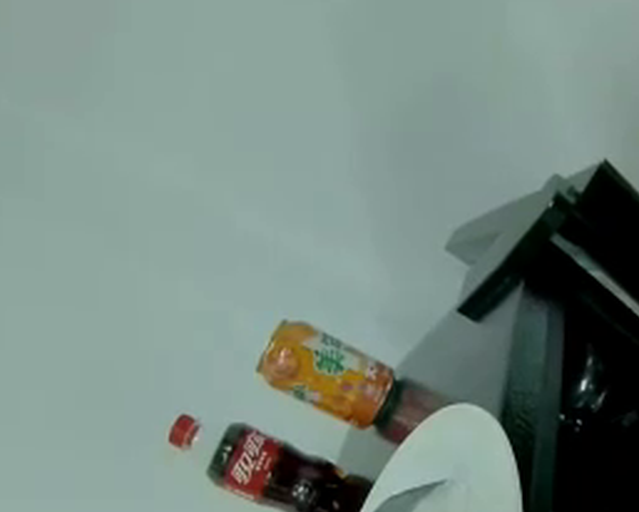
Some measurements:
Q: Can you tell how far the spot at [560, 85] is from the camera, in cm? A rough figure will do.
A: About 48 cm.
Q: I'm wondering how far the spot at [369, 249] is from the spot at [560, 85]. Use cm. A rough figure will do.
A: Looks like 39 cm.
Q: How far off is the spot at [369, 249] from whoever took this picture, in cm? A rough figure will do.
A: It's 67 cm away.
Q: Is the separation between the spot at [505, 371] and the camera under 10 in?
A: yep
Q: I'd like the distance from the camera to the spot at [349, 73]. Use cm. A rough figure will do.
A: Approximately 58 cm.
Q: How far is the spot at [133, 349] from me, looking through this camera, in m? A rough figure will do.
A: About 0.54 m from the camera.
